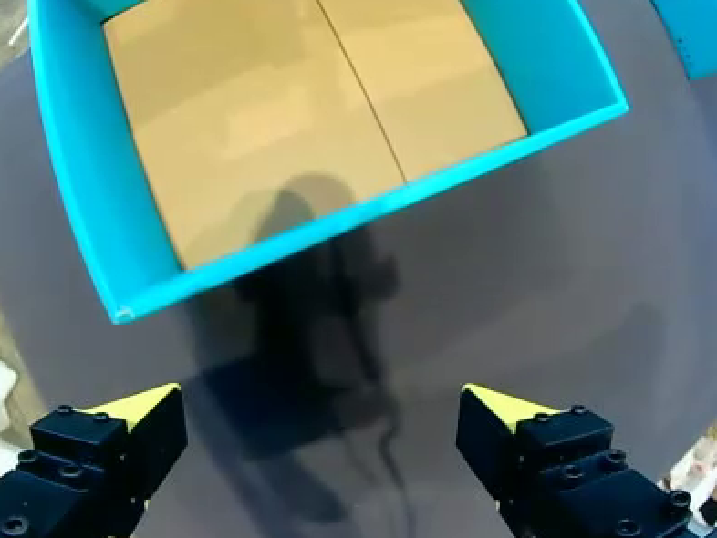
<question>Are the camera and point (x=520, y=99) separated by more than 0.2 m? Reply YES or NO.</question>
<answer>YES</answer>
<question>Next, the distance between point (x=92, y=216) and point (x=444, y=148). In m, please.</question>
<answer>0.290 m</answer>
<question>How far into the scene is point (x=411, y=155), counting from the camera, in m?</question>
<answer>0.333 m</answer>
<question>Of point (x=92, y=216) and point (x=387, y=294), is the latter farther from the camera? Reply YES or NO.</question>
<answer>YES</answer>
